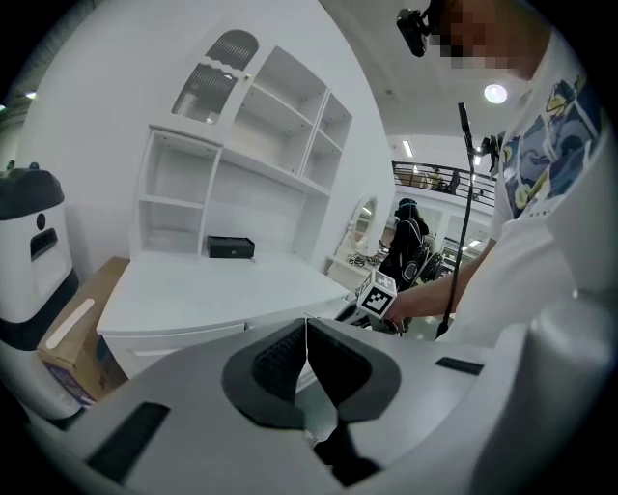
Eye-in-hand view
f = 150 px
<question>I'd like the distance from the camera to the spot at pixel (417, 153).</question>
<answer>The distance between the lens and the spot at pixel (417, 153) is 3654mm.</answer>
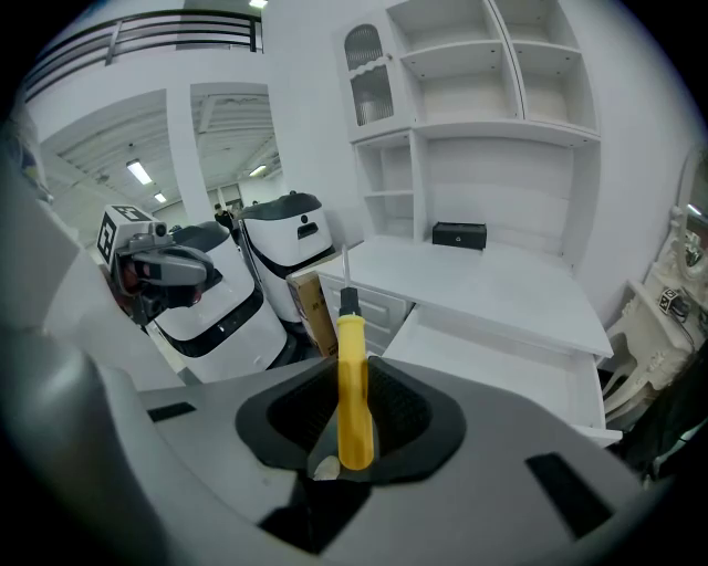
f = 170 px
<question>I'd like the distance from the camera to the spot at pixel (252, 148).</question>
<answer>The distance between the lens and the spot at pixel (252, 148) is 3131mm.</answer>
